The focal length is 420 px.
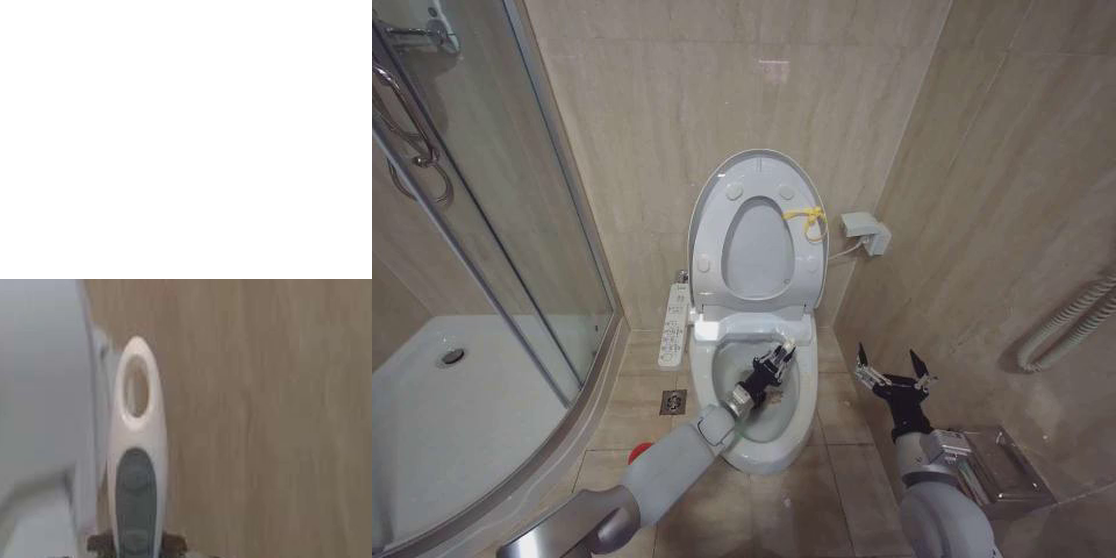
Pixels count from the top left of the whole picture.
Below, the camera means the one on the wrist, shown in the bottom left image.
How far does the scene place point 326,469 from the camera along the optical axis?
0.536 meters

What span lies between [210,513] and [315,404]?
19.6 centimetres

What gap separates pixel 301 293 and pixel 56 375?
0.345 meters

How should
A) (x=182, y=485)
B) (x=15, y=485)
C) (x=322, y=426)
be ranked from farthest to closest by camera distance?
1. (x=182, y=485)
2. (x=322, y=426)
3. (x=15, y=485)

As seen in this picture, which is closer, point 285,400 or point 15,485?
point 15,485

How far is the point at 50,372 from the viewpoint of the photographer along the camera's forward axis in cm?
30.4

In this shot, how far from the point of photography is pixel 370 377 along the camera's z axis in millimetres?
503

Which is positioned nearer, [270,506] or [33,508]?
[33,508]

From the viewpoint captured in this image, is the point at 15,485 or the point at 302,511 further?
the point at 302,511

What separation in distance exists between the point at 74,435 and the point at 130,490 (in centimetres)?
19.0

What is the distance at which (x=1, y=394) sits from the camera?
0.271 m

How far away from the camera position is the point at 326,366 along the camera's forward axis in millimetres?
529

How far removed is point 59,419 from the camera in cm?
31.5

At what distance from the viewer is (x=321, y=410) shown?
1.759ft

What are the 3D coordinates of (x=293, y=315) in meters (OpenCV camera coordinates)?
(0.132, -0.097, 0.548)

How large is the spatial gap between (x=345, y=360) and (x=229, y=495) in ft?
0.681

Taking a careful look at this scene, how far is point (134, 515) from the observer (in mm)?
154

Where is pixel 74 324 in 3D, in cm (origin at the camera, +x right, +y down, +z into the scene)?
(-9.1, -5.8, 32.9)

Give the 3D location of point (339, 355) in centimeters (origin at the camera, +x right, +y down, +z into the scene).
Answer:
(17.6, -5.6, 52.0)

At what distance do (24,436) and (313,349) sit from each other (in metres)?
0.373

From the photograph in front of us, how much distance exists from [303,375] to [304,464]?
0.084 meters

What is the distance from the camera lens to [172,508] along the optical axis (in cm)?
68.1

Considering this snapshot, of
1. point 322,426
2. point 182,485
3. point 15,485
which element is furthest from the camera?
point 182,485
